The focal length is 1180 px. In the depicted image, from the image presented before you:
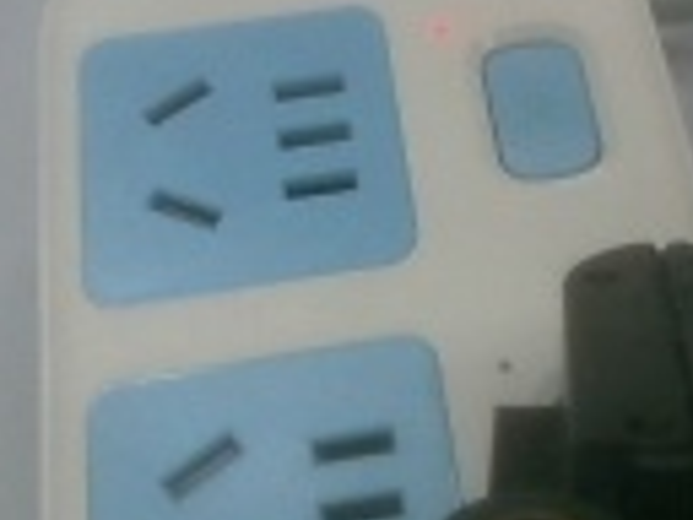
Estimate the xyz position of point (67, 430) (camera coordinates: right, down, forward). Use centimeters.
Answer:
(-2.6, 1.6, 12.0)

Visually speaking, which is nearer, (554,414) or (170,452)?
(554,414)

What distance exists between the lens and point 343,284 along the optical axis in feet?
0.40

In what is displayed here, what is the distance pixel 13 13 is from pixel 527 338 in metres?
0.10

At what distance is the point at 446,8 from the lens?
0.453 ft

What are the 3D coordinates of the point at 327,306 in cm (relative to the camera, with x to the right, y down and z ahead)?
(-0.1, 0.5, 12.2)

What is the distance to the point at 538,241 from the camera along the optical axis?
0.12 meters

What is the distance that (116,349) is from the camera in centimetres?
12.3

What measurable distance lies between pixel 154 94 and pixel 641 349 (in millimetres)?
72

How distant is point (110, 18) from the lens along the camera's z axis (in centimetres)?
14.2

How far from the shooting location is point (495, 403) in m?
0.12

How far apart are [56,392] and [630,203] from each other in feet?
0.20

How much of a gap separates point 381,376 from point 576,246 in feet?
0.08

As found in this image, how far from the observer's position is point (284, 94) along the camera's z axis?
135mm

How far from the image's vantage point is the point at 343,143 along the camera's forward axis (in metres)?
0.13

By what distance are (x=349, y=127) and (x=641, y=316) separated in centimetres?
5.3

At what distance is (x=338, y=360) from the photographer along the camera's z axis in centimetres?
11.9

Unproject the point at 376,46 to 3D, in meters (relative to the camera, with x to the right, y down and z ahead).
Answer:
(0.004, -0.024, 0.136)
